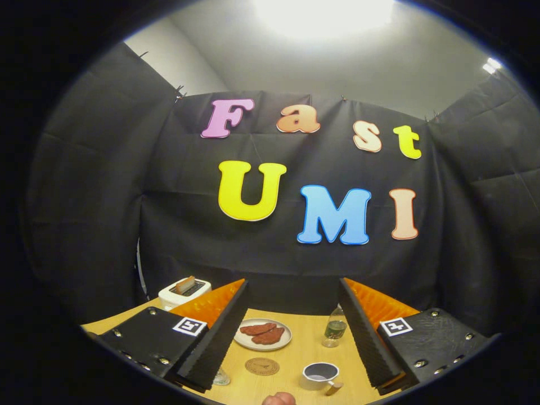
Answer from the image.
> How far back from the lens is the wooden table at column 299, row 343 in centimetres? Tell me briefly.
Roughly 41.9 cm from the viewpoint.
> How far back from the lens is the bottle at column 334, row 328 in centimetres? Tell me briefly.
Roughly 38.2 cm from the viewpoint.
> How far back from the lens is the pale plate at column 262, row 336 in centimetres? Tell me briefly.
Roughly 47.3 cm from the viewpoint.
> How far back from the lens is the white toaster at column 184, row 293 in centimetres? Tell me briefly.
Roughly 49.4 cm from the viewpoint.
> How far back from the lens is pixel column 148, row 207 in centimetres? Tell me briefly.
Roughly 86.3 cm from the viewpoint.
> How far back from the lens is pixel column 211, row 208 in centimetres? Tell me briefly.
Roughly 83.3 cm from the viewpoint.
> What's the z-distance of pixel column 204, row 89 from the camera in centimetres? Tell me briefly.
Around 167.8 cm.
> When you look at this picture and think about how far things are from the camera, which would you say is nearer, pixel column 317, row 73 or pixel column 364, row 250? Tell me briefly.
Pixel column 364, row 250, it seems.
